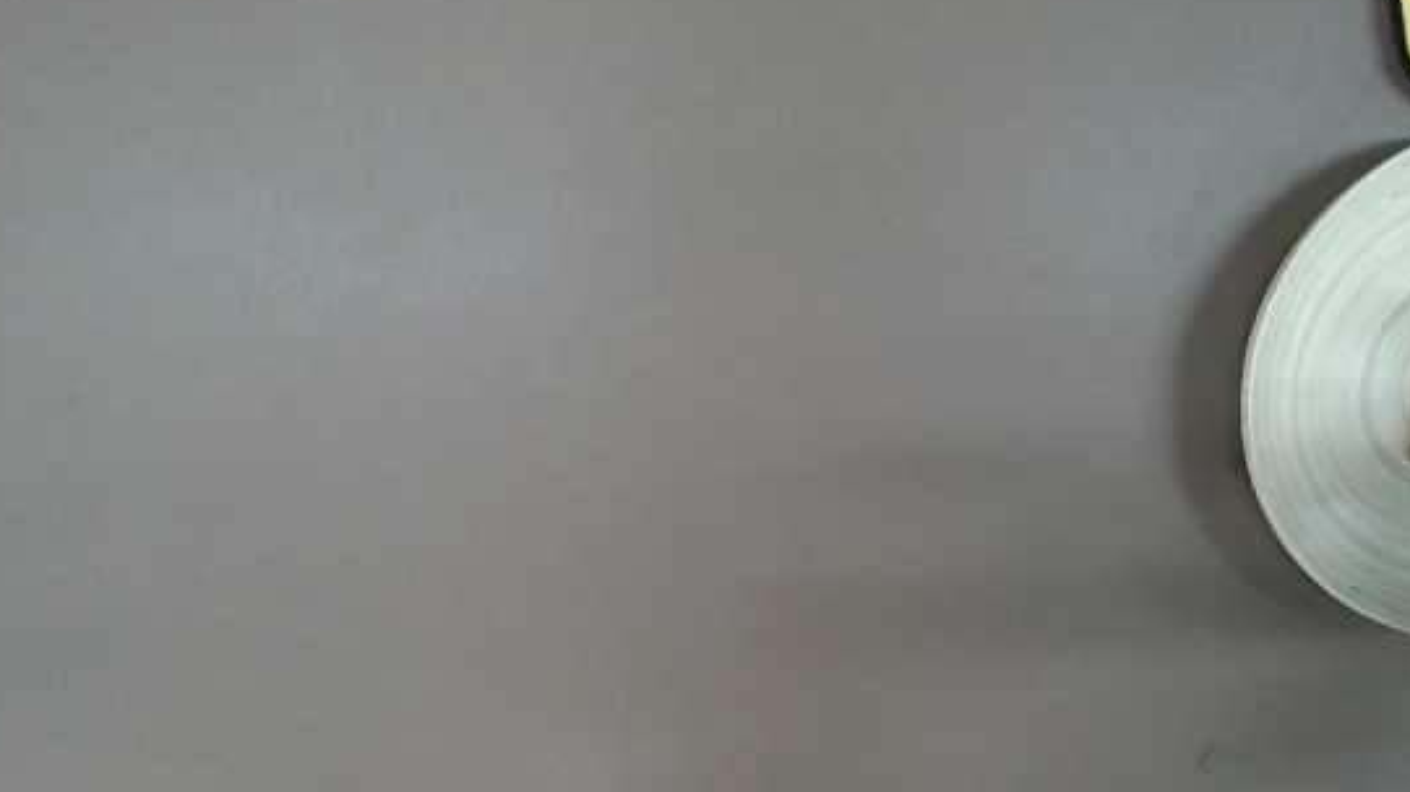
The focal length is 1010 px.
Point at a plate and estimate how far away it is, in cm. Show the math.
Position in the image: (1398, 540)
Endpoints: (1373, 173), (1373, 618)
Size in pixels = 618 - 173 = 445 px
Real size: about 25.6 cm
Distance from the camera = focal length * real size / size in pixels = 1010 * 25.6 / 445 = 58.1 cm
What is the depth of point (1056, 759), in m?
0.657
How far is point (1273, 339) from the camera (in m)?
0.575
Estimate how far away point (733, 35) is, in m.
0.580
